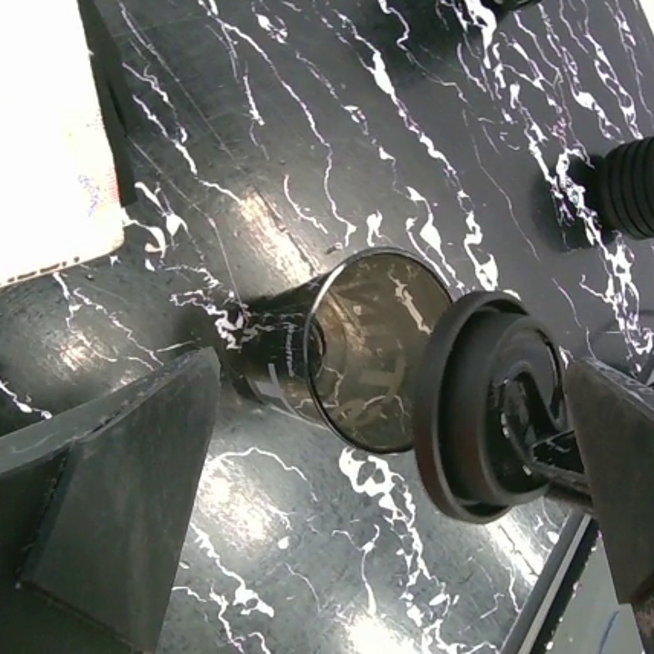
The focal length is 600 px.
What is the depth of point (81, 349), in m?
0.26
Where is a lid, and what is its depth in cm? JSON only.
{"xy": [488, 387], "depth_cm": 20.6}
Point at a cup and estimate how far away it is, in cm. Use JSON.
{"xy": [332, 349], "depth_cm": 34.6}
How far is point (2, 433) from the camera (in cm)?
24.2
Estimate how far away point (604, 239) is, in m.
0.55
